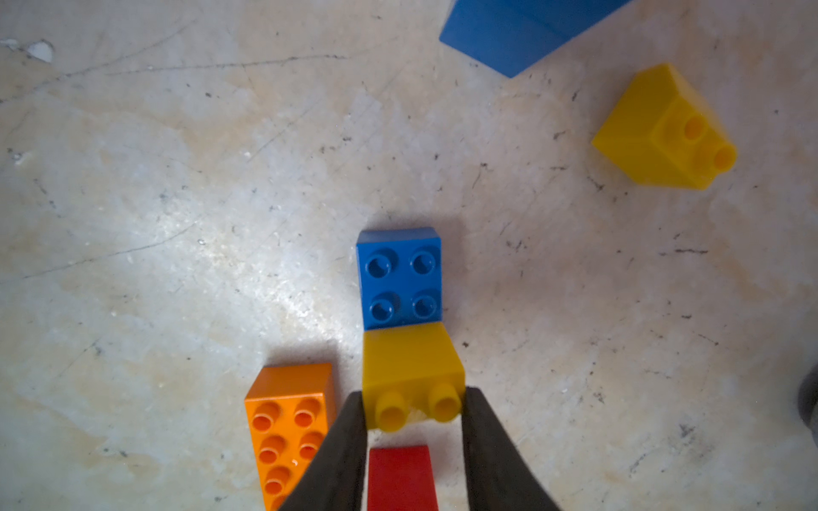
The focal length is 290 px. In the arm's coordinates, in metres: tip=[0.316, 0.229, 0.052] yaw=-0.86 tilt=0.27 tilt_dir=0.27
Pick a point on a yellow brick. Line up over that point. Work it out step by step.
Yellow brick: pixel (411, 358)
Going straight down, the gripper lands at: (413, 414)
Error right in the image ≈ -0.001 m
Error up in the image ≈ 0.018 m
Image right, in the arm's axes = (cos(yaw), sin(yaw)) = (cos(-0.86), sin(-0.86)) = (0.652, -0.758)
Image up, in the arm's axes = (-sin(yaw), cos(yaw)) = (0.758, 0.652)
Move = error right × image right + error up × image up = -0.001 × (0.652, -0.758) + 0.018 × (0.758, 0.652) = (0.013, 0.012) m
Goal = tip + move = (0.316, 0.229) + (0.013, 0.012) = (0.329, 0.241) m
Length of the move = √(0.013² + 0.012²) = 0.018 m
Lined up already (within 0.02 m)? 0.018 < 0.02, so yes
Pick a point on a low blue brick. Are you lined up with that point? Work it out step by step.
Low blue brick: pixel (399, 279)
Going straight down, the gripper lands at: (413, 414)
Error right in the image ≈ -0.002 m
Error up in the image ≈ 0.037 m
Image right, in the arm's axes = (cos(yaw), sin(yaw)) = (cos(-0.86), sin(-0.86)) = (0.652, -0.758)
Image up, in the arm's axes = (-sin(yaw), cos(yaw)) = (0.758, 0.652)
Move = error right × image right + error up × image up = -0.002 × (0.652, -0.758) + 0.037 × (0.758, 0.652) = (0.027, 0.026) m
Goal = tip + move = (0.316, 0.229) + (0.027, 0.026) = (0.343, 0.255) m
Length of the move = √(0.027² + 0.026²) = 0.037 m
Lined up (within 0.02 m)? 0.037 ≥ 0.02, so no
